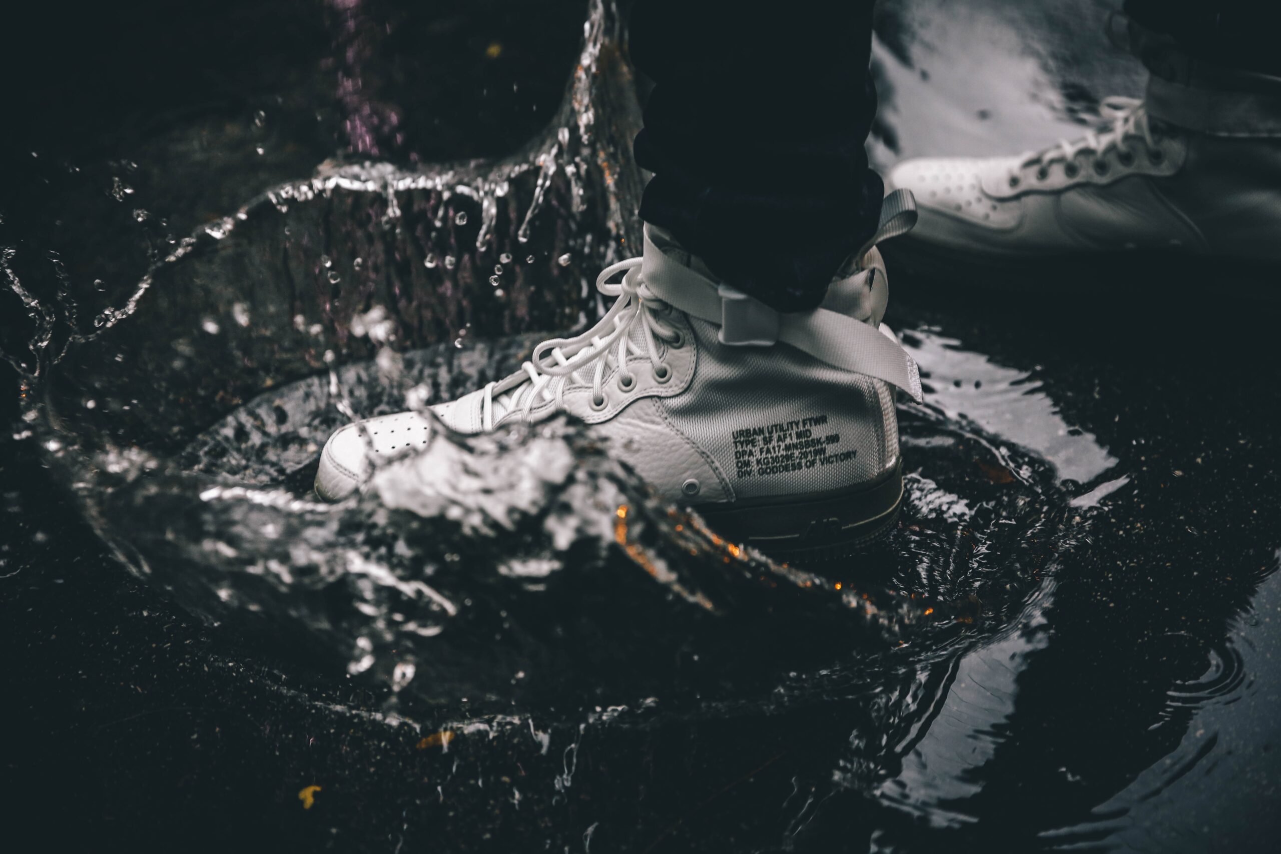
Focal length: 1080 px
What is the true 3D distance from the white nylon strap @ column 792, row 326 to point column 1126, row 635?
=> ~23.9 cm
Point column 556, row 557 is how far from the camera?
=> ~49.8 cm
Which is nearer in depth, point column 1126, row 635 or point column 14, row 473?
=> Point column 1126, row 635
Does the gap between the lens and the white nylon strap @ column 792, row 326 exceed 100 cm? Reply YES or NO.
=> NO
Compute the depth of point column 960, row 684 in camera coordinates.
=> ~53.9 cm
